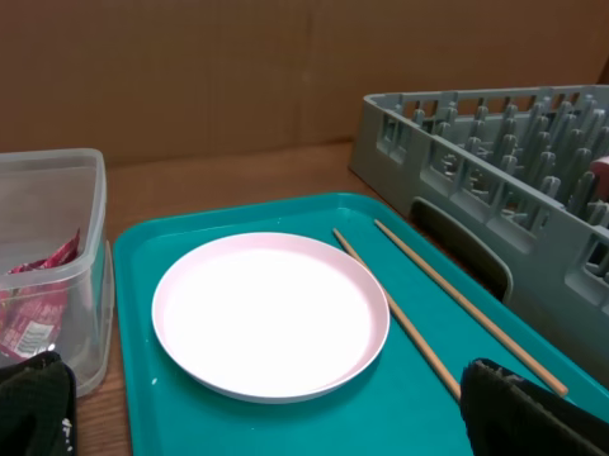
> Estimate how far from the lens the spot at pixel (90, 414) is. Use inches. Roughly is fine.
10 inches
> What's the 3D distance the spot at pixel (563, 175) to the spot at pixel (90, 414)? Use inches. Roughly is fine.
25 inches
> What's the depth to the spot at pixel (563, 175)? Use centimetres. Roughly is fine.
60 centimetres
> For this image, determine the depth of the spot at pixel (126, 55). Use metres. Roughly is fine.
0.50 metres
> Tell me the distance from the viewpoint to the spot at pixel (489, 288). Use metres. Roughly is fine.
0.40 metres
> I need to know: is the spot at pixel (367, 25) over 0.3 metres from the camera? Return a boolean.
True
